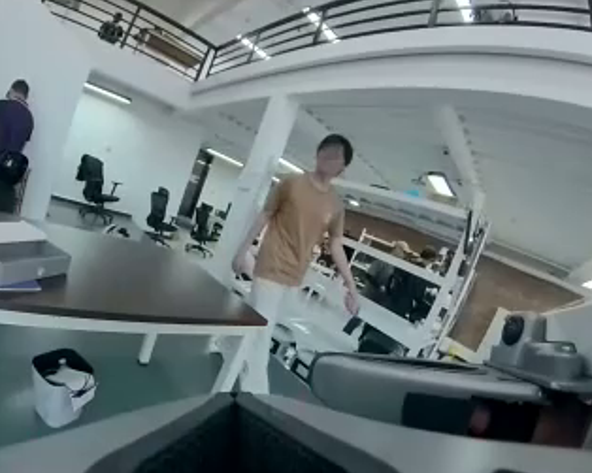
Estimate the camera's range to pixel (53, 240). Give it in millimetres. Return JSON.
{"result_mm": 845}
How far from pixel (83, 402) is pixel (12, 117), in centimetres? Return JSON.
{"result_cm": 239.5}
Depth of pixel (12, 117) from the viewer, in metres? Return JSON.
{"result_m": 1.546}
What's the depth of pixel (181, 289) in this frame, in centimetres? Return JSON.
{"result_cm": 99.2}
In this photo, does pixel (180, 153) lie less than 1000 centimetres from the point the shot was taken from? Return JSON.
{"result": true}
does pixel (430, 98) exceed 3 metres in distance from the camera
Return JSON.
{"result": false}
